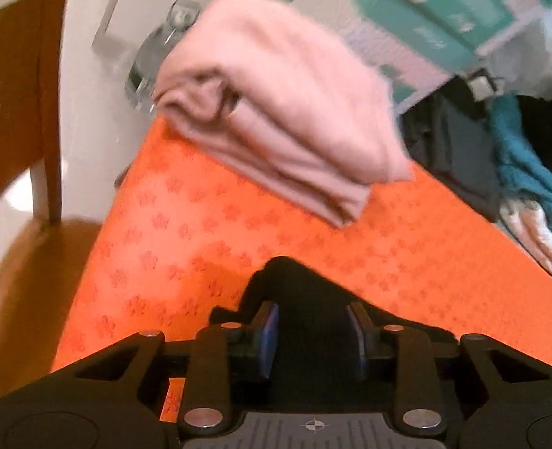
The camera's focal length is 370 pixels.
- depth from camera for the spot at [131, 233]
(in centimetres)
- Around 21.4cm.
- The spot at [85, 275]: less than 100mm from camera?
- No.
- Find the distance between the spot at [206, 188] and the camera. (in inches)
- Around 10.2in.
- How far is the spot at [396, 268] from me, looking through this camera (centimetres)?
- Around 34.2cm.
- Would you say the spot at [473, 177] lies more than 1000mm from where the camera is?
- No.
